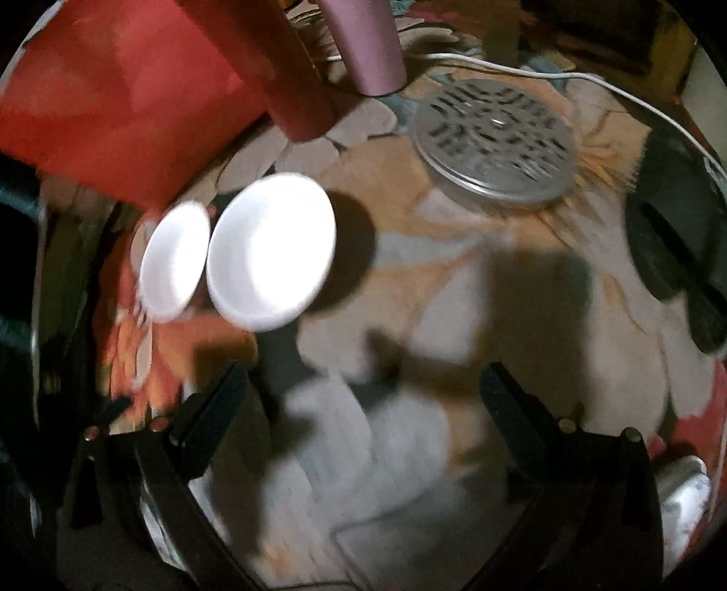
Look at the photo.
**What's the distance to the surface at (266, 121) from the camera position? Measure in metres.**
0.291 metres

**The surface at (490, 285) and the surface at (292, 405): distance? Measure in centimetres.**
17.7 centimetres

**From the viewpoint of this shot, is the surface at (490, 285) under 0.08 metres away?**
No

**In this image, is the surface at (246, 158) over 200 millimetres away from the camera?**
Yes

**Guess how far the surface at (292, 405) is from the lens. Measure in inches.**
8.1 inches

